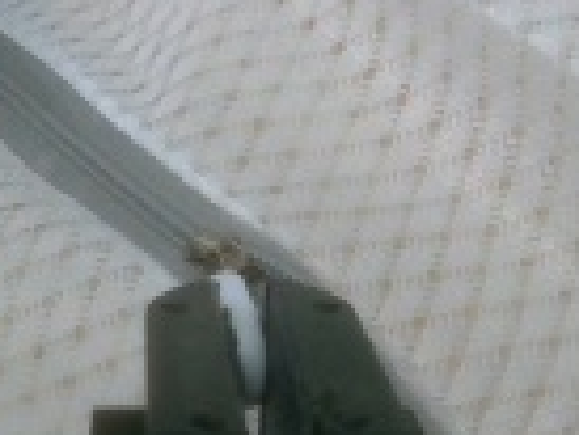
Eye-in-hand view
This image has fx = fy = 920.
Depth reading at the zipper at pixel (69, 149)? A rough figure will do. Say it as you would aloud.
=> one hundred seventy millimetres
which one closer to camera, pixel (196, 221) or pixel (310, 310)?
=> pixel (310, 310)
How far off is pixel (492, 369) from whoever took this picture? A rough figure will do. Say it as you would aloud.
=> one hundred forty millimetres
What's the depth of pixel (323, 234) in this frame? A rough figure will do. Say it as you would aloud.
=> one hundred fifty-three millimetres
